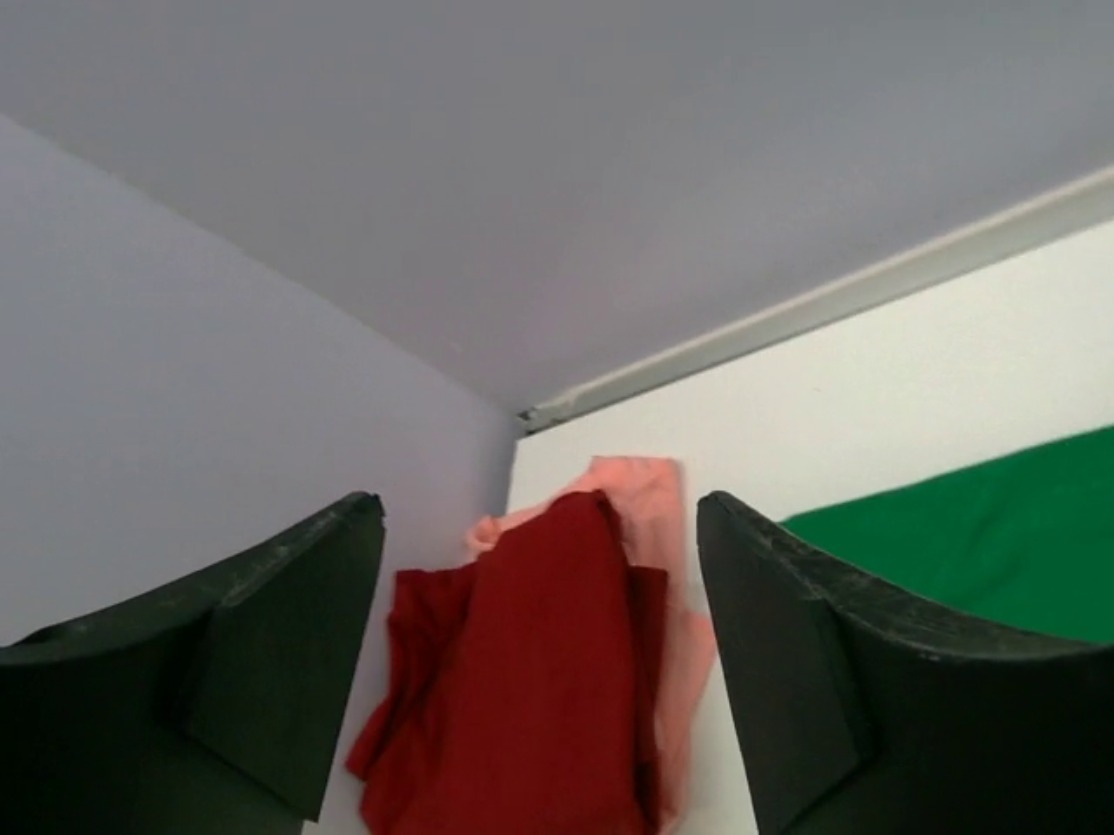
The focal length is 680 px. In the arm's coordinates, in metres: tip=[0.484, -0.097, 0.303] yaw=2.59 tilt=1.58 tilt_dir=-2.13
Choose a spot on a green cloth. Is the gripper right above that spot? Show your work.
Green cloth: at (1003, 540)
Going straight down, the gripper lands at: (949, 751)
Offset right in the picture ~ 0.059 m
Offset up in the picture ~ 0.088 m
Picture right, in the arm's axes = (cos(yaw), sin(yaw)) = (cos(2.59), sin(2.59)) = (-0.852, 0.524)
Picture up, in the arm's axes = (-sin(yaw), cos(yaw)) = (-0.524, -0.852)
Move = offset right * picture right + offset up * picture up = 0.059 * (-0.852, 0.524) + 0.088 * (-0.524, -0.852) = (-0.096, -0.044) m
New position = tip + move = (0.484, -0.097) + (-0.096, -0.044) = (0.388, -0.141) m
Length of the move = sqrt((-0.096)**2 + (-0.044)**2) = 0.106 m
Lined up (within 0.02 m)? 0.106 >= 0.02, so no
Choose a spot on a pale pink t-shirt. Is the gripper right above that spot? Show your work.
Pale pink t-shirt: at (639, 486)
Going straight down, the gripper lands at: (949, 751)
Offset right in the picture ~ -0.143 m
Offset up in the picture ~ 0.204 m
Picture right, in the arm's axes = (cos(yaw), sin(yaw)) = (cos(2.59), sin(2.59)) = (-0.852, 0.524)
Picture up, in the arm's axes = (-sin(yaw), cos(yaw)) = (-0.524, -0.852)
Move = offset right * picture right + offset up * picture up = -0.143 * (-0.852, 0.524) + 0.204 * (-0.524, -0.852) = (0.015, -0.249) m
New position = tip + move = (0.484, -0.097) + (0.015, -0.249) = (0.499, -0.346) m
Length of the move = sqrt(0.015**2 + (-0.249)**2) = 0.249 m
Lined up (within 0.02 m)? 0.249 >= 0.02, so no
